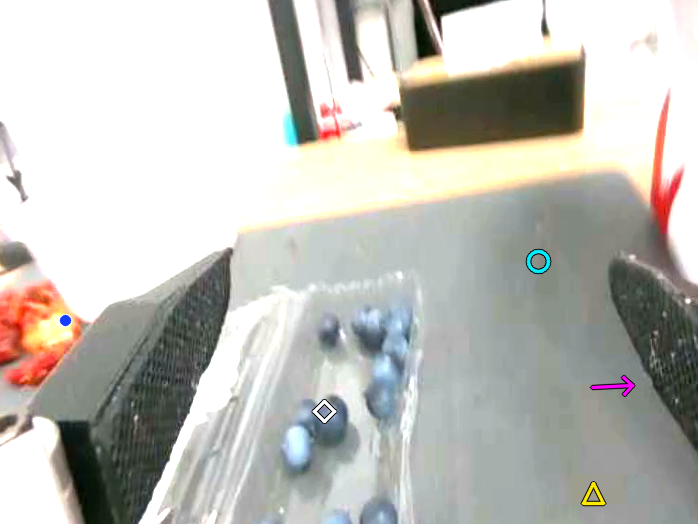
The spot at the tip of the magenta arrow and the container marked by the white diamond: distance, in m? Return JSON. {"value_m": 0.190}
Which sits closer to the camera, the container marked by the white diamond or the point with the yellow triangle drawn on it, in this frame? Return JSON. {"value": "point with the yellow triangle drawn on it"}
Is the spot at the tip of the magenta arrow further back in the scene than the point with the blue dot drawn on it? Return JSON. {"value": false}
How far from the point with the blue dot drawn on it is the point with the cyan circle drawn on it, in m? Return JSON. {"value_m": 0.439}
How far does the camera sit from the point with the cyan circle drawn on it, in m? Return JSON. {"value_m": 0.379}
